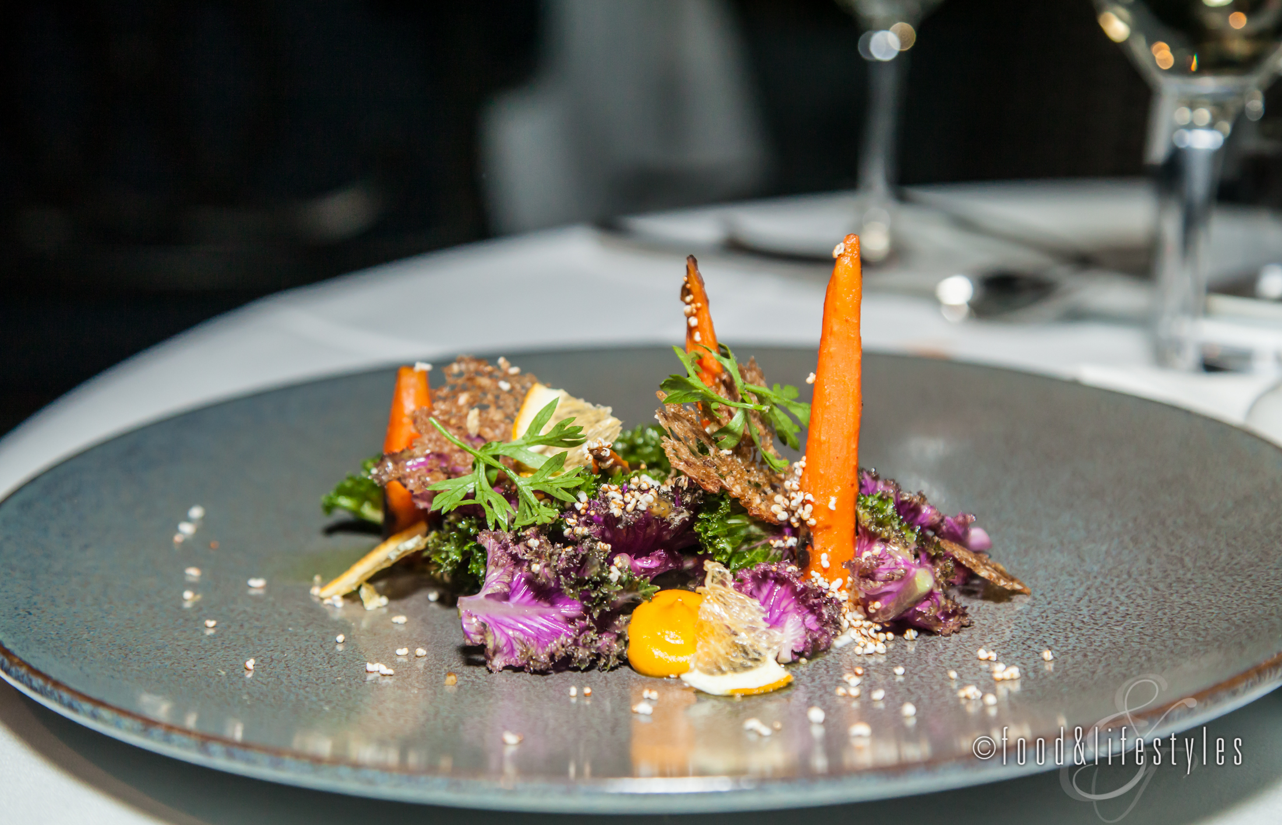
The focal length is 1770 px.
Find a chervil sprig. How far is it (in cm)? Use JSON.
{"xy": [518, 481], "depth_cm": 37.8}
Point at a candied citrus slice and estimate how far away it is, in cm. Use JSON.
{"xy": [733, 641], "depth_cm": 35.3}
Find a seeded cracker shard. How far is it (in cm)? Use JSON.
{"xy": [455, 418], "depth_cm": 42.1}
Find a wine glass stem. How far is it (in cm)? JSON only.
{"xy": [1184, 250], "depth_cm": 59.0}
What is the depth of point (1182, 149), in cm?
57.7
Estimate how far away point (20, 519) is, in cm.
41.5
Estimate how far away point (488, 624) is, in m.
0.36
